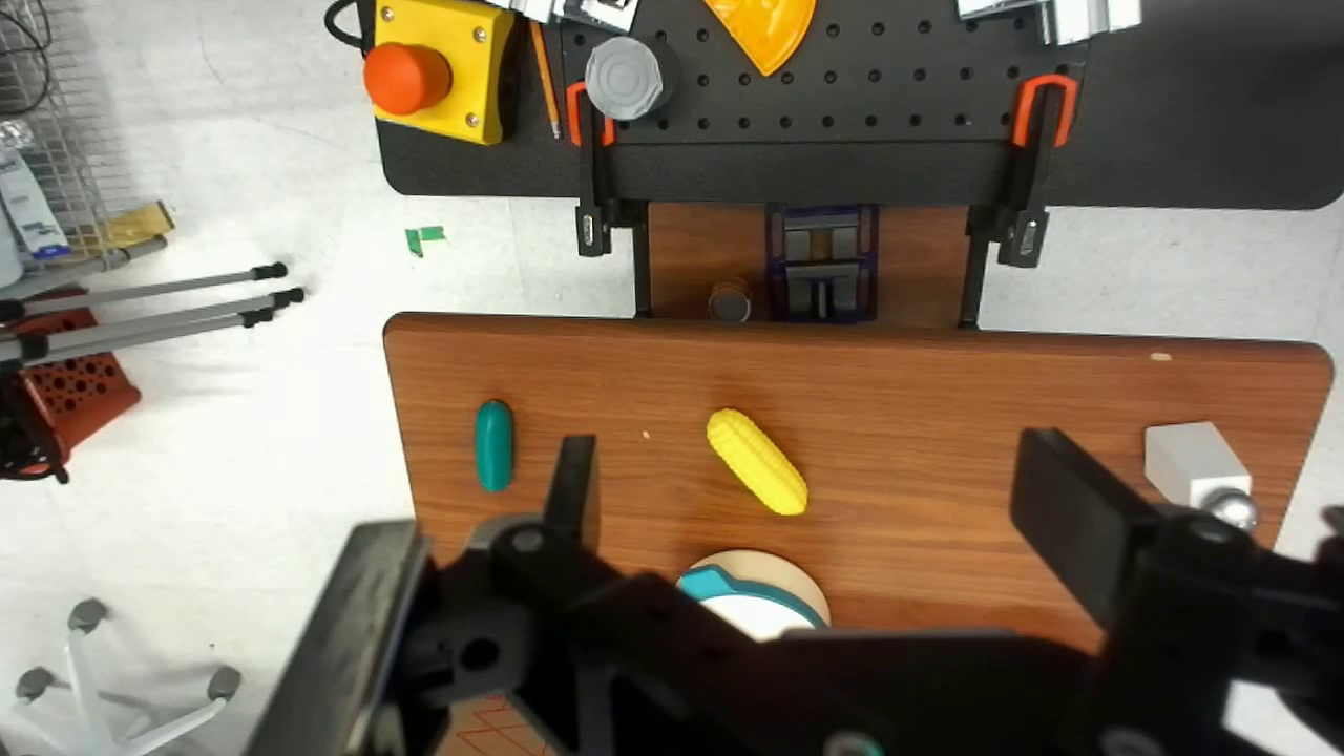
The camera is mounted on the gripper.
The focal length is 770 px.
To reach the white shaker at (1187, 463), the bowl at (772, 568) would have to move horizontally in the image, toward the right.
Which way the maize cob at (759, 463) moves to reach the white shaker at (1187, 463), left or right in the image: right.
